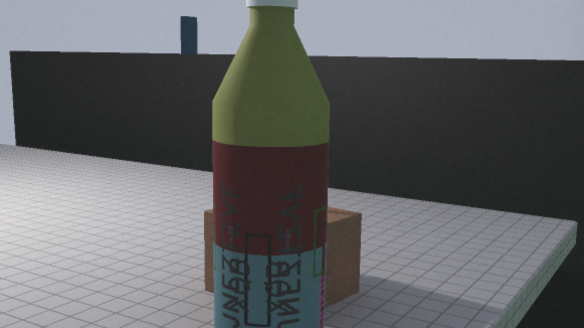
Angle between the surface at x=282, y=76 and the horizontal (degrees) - 64 degrees
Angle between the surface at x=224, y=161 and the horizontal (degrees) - 90 degrees
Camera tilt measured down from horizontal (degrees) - 9 degrees
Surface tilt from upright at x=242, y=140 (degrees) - 0 degrees
